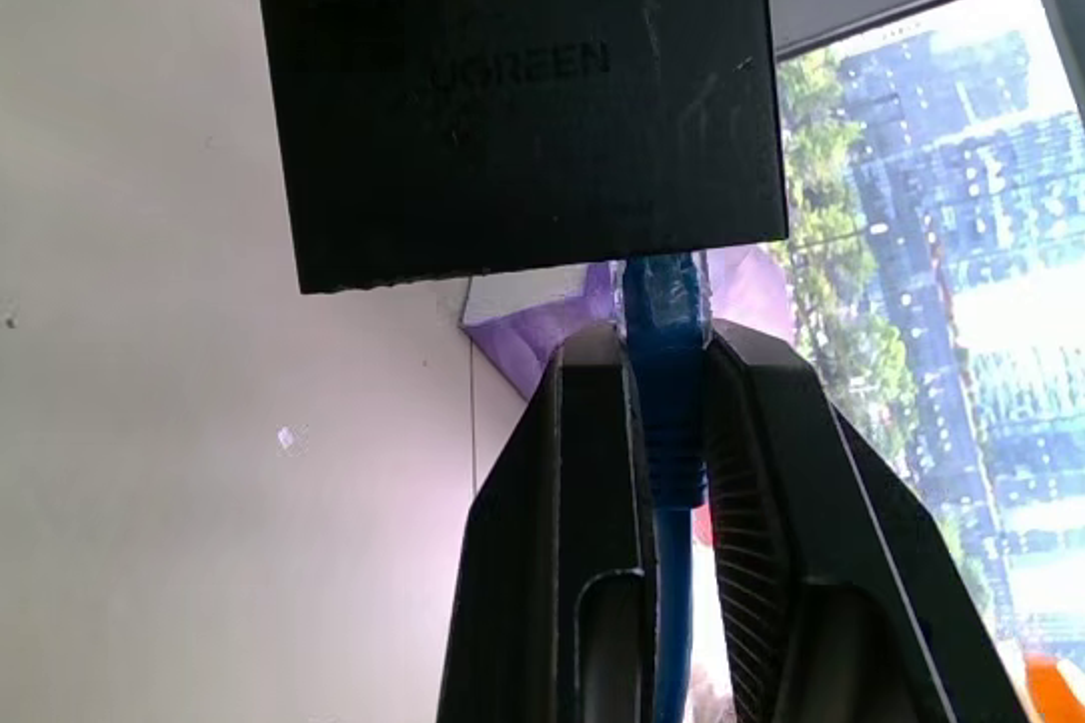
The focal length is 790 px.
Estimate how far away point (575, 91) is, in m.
0.086
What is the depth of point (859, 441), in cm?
7.2
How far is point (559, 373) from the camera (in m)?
0.082
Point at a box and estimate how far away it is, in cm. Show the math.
Position in the image: (515, 55)
Opposite edges: (272, 80), (769, 21)
Size in the image = sqrt((769 - 272)^2 + (80 - 21)^2) = 500 px
Real size ≈ 5.4 cm
Depth = focal length * real size / size in the image = 790 * 5.4 / 500 = 8.5 cm
